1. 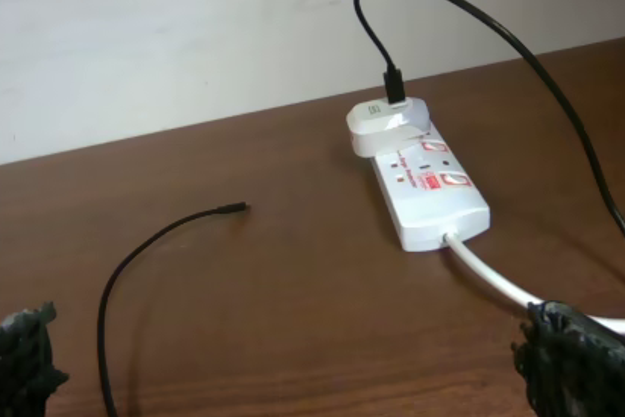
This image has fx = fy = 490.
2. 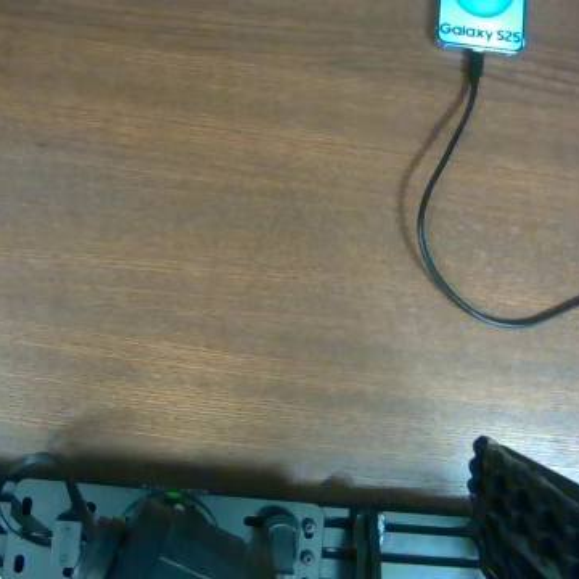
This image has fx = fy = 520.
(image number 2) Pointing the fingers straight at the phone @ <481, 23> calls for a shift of 19.5 cm right and 8.2 cm up.
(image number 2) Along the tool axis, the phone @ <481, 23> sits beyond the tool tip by 38.2 cm.
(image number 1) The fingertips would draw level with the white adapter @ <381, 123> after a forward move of 31.8 cm.
